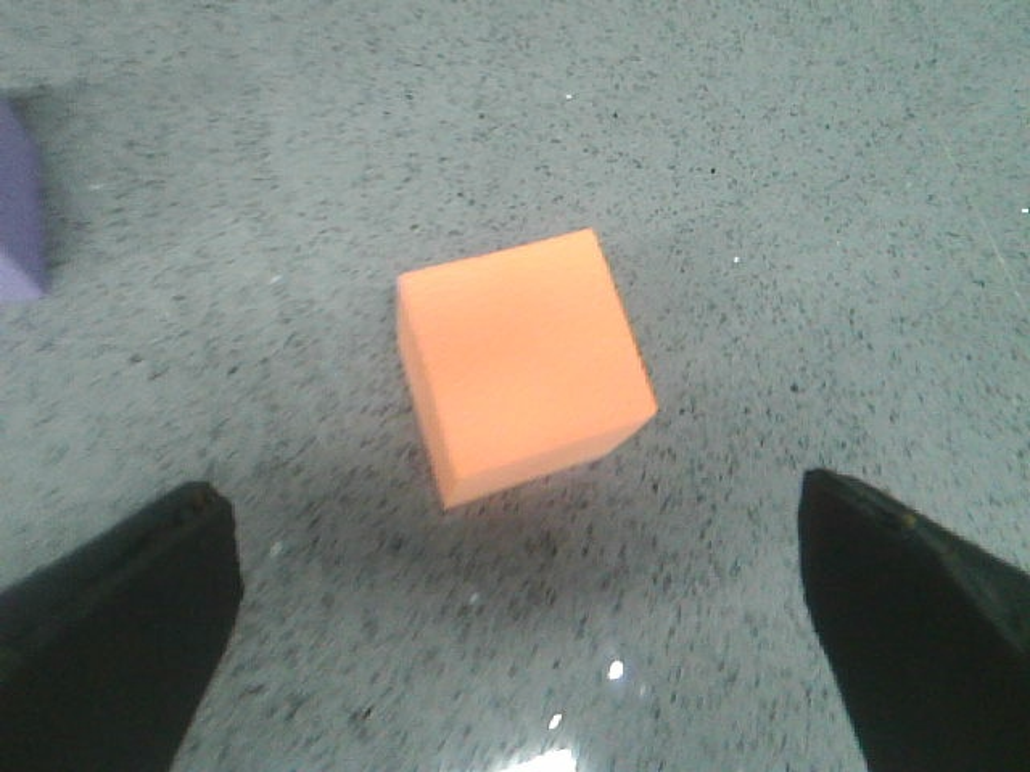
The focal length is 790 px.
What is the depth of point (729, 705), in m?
0.253
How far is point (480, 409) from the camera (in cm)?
21.4
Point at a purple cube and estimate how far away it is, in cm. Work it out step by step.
Position in the image: (20, 200)
Edge pixels: (24, 126), (24, 301)
Size in pixels = 301 - 126 = 175 px
Physical size: about 6.0 cm
Distance from the camera = focal length * physical size / size in pixels = 790 * 6.0 / 175 = 27.1 cm
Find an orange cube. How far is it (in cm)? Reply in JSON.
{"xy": [523, 362], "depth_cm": 22.1}
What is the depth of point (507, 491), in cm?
26.8
